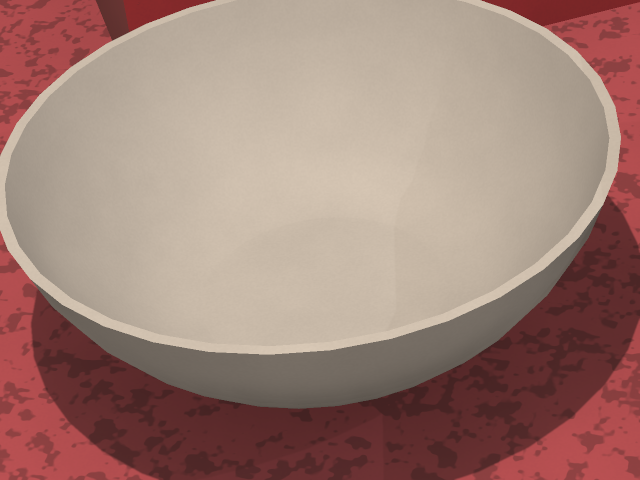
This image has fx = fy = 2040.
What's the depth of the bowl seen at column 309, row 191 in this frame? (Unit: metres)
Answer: 0.604
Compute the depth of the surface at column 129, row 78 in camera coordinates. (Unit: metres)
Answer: 0.591
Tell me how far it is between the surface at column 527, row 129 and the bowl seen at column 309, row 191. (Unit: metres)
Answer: 0.070
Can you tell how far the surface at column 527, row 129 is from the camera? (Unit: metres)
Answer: 0.575
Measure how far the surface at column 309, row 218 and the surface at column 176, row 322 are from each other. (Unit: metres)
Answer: 0.057
